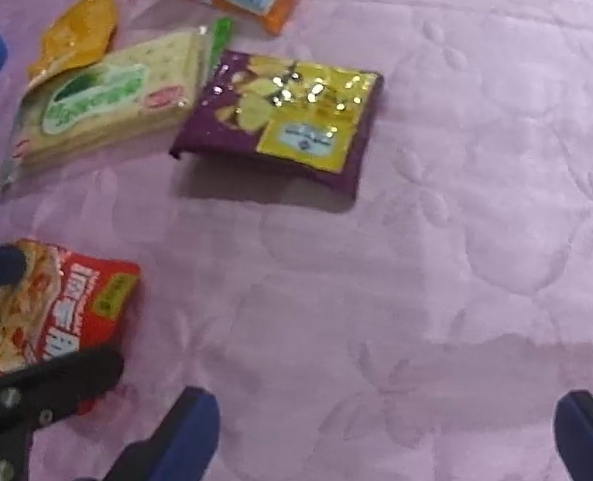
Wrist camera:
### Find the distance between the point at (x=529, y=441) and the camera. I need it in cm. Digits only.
12.2

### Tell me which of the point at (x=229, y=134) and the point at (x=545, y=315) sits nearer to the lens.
point at (x=545, y=315)

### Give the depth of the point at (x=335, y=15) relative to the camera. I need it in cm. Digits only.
21.1

